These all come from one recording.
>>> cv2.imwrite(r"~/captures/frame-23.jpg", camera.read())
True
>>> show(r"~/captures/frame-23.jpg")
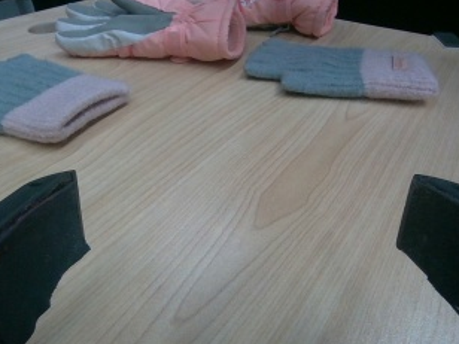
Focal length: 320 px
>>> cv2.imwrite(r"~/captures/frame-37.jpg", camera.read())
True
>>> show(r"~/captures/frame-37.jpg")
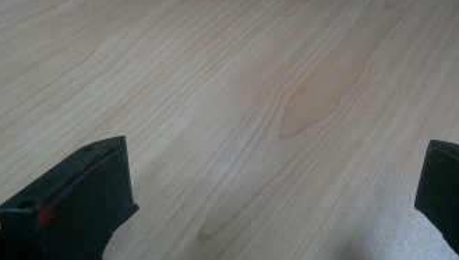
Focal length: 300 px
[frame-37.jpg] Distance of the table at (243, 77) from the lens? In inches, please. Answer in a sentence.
The range from the camera to the table at (243, 77) is 6.7 inches.

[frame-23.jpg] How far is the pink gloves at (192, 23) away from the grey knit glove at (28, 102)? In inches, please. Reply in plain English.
Straight-line distance, the pink gloves at (192, 23) to the grey knit glove at (28, 102): 6.2 inches.

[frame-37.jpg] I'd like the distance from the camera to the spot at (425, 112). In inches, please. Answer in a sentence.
From the look of it, the spot at (425, 112) is 5.7 inches from the camera.

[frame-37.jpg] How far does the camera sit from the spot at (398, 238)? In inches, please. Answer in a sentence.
In camera coordinates, the spot at (398, 238) has a depth of 4.4 inches.

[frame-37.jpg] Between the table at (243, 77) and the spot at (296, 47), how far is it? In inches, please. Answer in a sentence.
The distance from the spot at (296, 47) to the table at (243, 77) is 1.6 inches.

